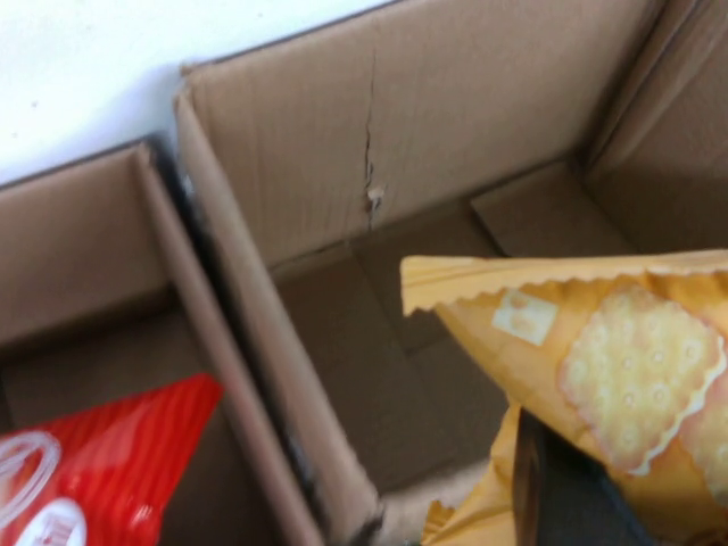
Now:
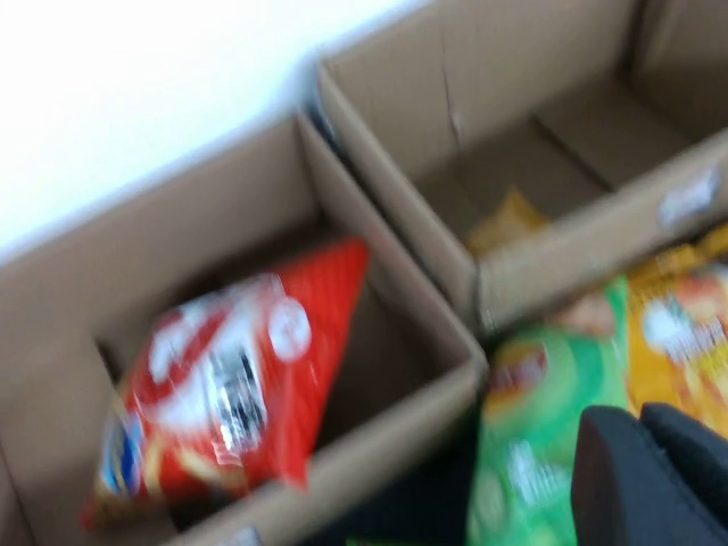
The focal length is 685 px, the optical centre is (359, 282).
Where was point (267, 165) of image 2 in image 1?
[81, 221]
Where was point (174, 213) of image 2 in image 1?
out of view
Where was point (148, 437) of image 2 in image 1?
out of view
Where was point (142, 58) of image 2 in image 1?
out of view
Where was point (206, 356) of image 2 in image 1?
out of view
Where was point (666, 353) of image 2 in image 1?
out of view
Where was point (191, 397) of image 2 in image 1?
out of view
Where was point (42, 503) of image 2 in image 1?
out of view
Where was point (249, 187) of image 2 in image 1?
[48, 248]
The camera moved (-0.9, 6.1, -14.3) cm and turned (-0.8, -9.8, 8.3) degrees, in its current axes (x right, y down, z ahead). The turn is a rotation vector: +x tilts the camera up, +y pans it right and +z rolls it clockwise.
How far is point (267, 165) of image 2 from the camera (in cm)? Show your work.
Match in image 1: (81, 221)
Lens distortion: small
With the camera's turn undone = (81, 221) rotated by (0.8, 9.8, -8.3) degrees = (203, 245)
Disparity in y = 245 − 165 = 80 px
Pixels from centre = 245 − 282 = -37 px
Depth = (focal length × move down − pixels from centre × move ahead) / disparity = (685 × 6.1 − (-37) × (-14.3)) / 80 = (4178.5 − 529.1) / 80 = 3649.4 / 80 = 45.6 cm
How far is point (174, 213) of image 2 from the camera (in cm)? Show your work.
Match in image 1: out of view, so can't triangulate
Estimated depth ≈ 44.9 cm
